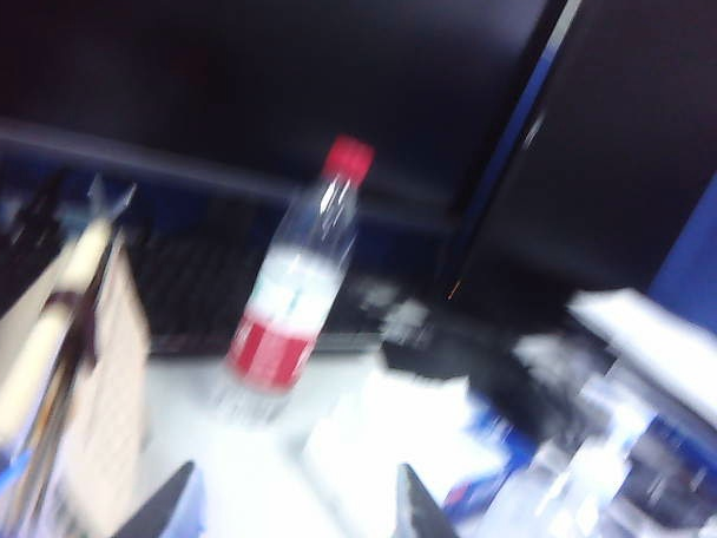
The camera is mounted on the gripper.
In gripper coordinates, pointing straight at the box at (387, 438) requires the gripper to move down.
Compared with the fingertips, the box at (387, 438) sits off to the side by 1.4in right.
